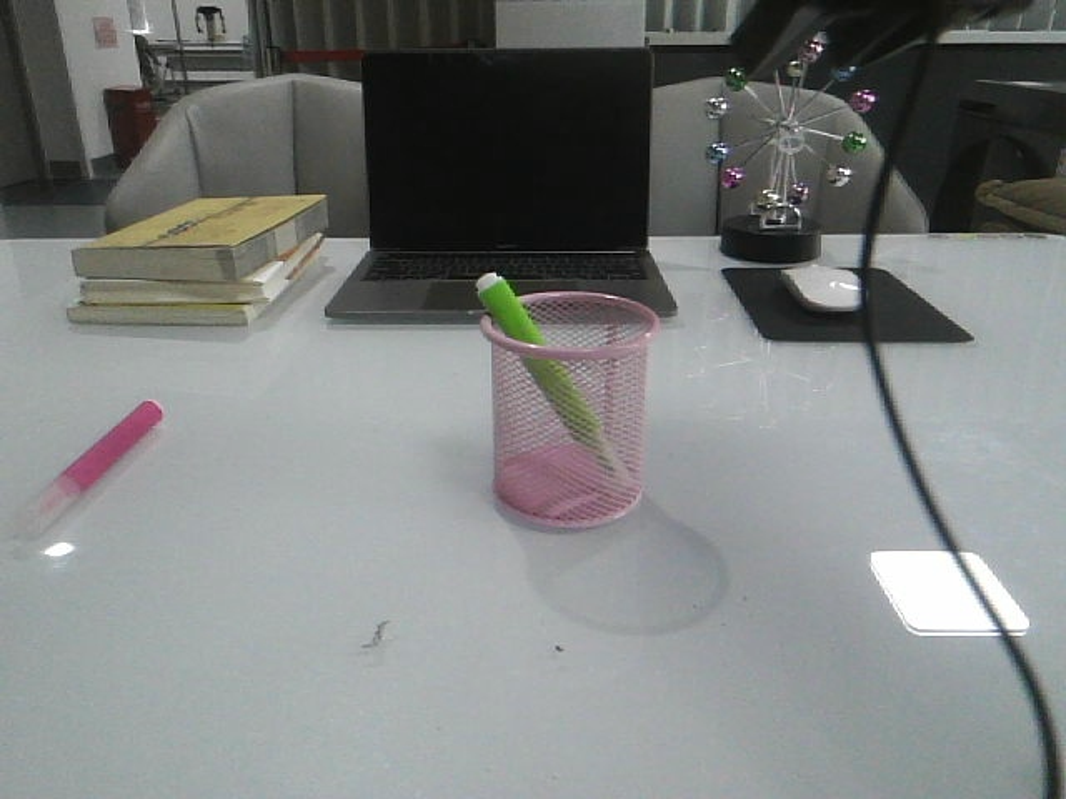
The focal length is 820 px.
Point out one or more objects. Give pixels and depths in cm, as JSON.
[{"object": "pink highlighter pen", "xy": [105, 451], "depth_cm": 46.2}, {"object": "middle cream book", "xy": [259, 283], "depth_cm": 69.7}, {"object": "olive cushion seat", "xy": [1023, 205], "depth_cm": 158.3}, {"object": "dark grey laptop", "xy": [490, 173], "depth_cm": 87.1}]
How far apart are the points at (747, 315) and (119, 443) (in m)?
0.49
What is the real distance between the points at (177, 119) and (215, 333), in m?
0.67
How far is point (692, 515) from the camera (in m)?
0.42
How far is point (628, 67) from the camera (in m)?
0.85
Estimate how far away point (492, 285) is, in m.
0.41
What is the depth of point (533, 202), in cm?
87.5
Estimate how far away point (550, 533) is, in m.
0.41
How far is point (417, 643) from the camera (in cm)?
34.0
